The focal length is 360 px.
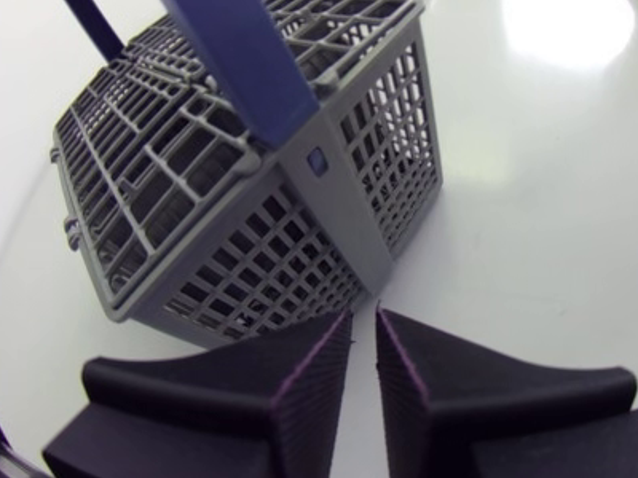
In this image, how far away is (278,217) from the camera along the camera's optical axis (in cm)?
12.0

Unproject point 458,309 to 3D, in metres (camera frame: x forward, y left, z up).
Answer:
(0.170, -0.069, -0.037)

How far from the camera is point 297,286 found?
0.481 ft

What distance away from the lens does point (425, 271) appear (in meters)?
0.186

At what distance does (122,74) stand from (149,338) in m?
0.179

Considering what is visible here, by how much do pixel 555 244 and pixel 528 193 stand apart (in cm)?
3.6

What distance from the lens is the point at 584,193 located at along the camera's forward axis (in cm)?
16.8

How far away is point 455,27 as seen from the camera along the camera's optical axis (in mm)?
282

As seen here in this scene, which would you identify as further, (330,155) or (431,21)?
(431,21)

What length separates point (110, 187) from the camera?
4.67 inches

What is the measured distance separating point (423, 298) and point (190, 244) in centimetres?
12.7

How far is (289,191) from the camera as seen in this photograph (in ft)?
0.375

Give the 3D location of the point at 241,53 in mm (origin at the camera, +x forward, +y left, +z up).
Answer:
(77, 20, 44)

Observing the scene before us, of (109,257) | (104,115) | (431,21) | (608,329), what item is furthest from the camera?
(431,21)

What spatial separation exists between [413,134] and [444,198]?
6.3cm

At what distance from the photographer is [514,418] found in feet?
0.115

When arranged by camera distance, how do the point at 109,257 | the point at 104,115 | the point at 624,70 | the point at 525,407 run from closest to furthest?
the point at 525,407 → the point at 109,257 → the point at 104,115 → the point at 624,70

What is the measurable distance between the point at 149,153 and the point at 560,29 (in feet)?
1.135

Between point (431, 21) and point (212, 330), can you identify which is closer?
point (212, 330)

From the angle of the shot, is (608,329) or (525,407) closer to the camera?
(525,407)

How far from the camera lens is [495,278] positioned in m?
0.170

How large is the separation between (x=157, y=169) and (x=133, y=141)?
0.034 metres

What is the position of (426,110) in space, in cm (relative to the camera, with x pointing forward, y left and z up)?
(14.9, -4.7, 5.7)
